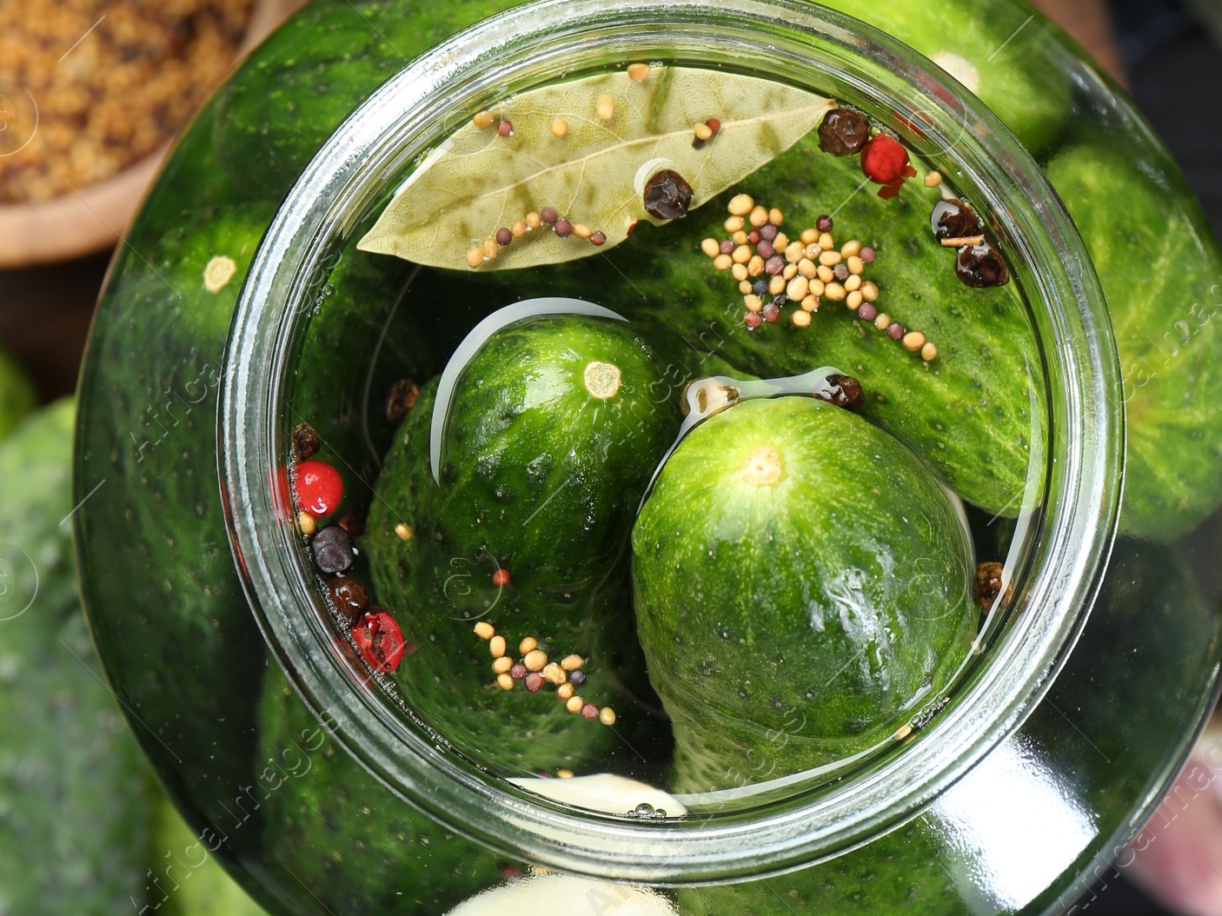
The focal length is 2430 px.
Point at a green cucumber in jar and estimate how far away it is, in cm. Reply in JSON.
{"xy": [912, 292], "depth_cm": 21.4}
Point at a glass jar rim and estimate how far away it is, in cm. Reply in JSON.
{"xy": [720, 45], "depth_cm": 21.4}
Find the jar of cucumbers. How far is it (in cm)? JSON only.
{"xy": [667, 471], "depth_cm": 20.4}
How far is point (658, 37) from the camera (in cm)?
21.4
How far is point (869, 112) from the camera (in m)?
0.214
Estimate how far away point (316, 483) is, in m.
0.210
